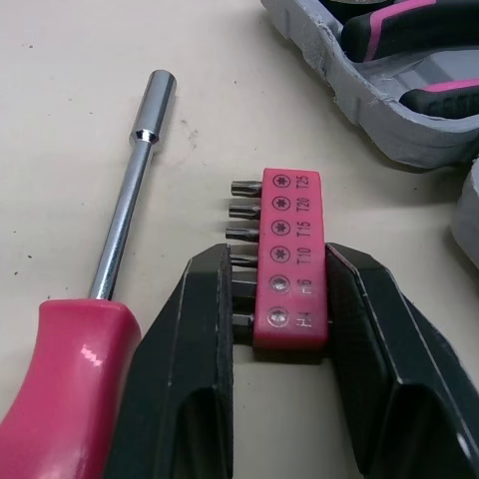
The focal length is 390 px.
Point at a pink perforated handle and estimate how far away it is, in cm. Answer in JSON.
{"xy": [290, 311], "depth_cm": 8.6}
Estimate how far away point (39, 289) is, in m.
0.097
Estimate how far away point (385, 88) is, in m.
0.127
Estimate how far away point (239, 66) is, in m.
0.148
